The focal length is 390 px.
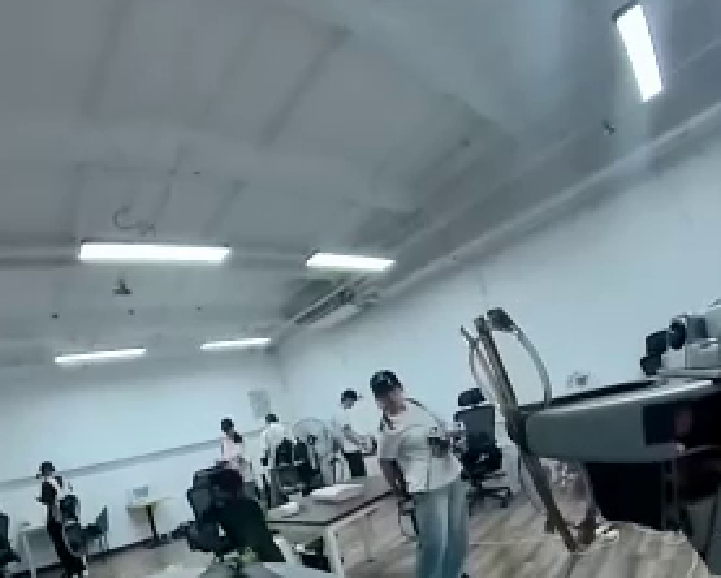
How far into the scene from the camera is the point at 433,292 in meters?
5.868

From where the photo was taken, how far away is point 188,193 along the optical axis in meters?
3.496

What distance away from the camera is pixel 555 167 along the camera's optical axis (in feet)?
15.307

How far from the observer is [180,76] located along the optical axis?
244.7 cm

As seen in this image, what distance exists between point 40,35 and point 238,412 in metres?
6.056

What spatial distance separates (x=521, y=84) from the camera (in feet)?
12.729

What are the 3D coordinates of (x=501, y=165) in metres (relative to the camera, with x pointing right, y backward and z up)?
(1.688, -4.914, 1.471)

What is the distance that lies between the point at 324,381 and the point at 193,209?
4.009 m

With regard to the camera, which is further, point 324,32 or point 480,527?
point 480,527

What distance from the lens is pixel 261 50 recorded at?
8.501 feet

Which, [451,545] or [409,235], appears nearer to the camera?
[451,545]

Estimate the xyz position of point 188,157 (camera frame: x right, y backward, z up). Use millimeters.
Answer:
(-1355, -3089, 1159)

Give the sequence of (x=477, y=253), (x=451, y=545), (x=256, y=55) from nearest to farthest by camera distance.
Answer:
1. (x=451, y=545)
2. (x=256, y=55)
3. (x=477, y=253)

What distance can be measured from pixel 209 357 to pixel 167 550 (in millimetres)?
3376

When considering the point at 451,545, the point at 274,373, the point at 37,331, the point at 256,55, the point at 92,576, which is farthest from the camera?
the point at 274,373

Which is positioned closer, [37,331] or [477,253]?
[37,331]

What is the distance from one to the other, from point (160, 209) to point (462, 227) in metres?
3.651

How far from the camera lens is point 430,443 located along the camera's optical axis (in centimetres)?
228.7

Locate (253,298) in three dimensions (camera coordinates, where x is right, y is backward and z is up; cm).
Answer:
(-163.3, -603.4, -11.1)

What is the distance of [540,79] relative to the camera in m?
3.865

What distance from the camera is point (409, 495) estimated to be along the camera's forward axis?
2232 millimetres

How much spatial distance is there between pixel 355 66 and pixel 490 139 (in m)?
2.103

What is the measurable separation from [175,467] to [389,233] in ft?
16.032
